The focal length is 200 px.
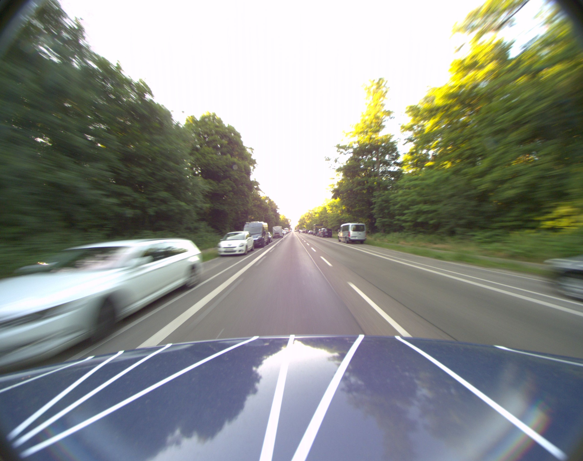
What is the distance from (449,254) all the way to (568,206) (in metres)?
5.87

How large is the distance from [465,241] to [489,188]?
4.09 metres

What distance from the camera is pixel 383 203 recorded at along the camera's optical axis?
91.3 feet

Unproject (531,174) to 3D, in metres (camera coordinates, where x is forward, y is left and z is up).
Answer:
(10.93, -12.74, 3.13)

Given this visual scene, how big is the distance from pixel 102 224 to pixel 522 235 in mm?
26101

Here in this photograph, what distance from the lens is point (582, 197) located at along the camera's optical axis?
30.5 feet

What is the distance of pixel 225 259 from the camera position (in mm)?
12612

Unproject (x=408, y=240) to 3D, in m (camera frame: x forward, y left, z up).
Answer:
(22.40, -12.70, -0.82)

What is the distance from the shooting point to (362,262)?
33.7ft

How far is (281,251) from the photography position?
1601cm

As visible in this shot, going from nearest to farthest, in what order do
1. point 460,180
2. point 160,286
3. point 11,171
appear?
1. point 160,286
2. point 11,171
3. point 460,180

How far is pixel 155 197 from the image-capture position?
605 inches

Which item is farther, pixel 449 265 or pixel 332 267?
pixel 449 265

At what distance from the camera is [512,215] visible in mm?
12690

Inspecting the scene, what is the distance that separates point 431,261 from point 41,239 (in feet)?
60.5

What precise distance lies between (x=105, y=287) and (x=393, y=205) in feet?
102

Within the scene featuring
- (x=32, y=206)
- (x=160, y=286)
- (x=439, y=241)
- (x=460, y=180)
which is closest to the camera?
(x=160, y=286)

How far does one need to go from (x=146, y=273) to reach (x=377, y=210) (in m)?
31.6

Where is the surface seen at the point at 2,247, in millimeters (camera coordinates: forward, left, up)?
(7353, 10429, -524)

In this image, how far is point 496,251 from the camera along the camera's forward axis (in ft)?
39.5

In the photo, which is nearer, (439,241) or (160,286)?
(160,286)

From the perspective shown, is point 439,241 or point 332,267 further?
point 439,241

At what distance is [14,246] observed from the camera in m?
7.79
